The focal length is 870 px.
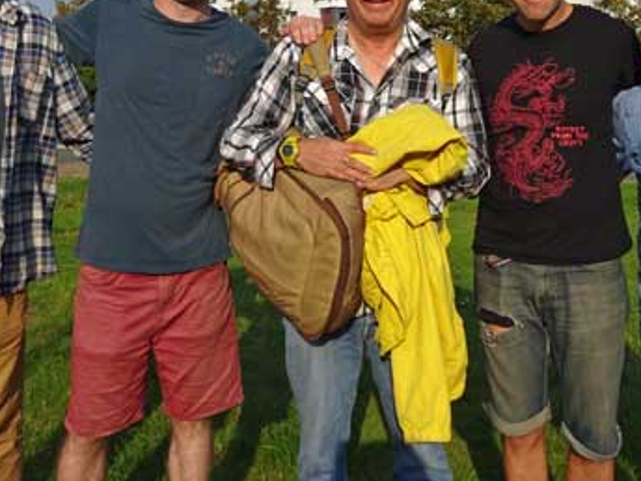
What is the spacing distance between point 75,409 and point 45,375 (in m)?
2.89

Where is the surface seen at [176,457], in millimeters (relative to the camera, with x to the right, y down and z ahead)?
(-638, 969, 4029)

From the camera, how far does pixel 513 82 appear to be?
351cm

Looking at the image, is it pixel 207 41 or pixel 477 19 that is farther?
pixel 477 19

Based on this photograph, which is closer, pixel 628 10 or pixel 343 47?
pixel 343 47

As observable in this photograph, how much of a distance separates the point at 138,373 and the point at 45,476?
61.3 inches

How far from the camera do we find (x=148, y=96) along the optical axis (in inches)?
143

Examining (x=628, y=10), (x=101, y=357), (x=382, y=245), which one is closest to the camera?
(x=382, y=245)

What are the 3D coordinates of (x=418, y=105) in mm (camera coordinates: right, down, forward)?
(369, -511, 3264)

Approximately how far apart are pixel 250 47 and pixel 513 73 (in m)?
1.13

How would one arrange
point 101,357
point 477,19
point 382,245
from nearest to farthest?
point 382,245 → point 101,357 → point 477,19

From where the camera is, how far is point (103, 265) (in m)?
3.75

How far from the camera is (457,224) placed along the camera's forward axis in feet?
41.9

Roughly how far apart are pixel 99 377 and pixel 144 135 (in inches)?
41.4

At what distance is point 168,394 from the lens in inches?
156

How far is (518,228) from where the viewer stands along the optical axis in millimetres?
3547

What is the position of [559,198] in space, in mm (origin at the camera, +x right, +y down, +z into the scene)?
(967, -169, 3449)

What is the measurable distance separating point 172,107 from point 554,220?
1624 millimetres

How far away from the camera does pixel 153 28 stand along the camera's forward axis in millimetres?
3679

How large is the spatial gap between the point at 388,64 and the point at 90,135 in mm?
1458

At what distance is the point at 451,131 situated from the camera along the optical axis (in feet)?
10.3

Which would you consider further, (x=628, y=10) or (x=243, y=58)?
(x=628, y=10)

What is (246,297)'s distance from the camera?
341 inches
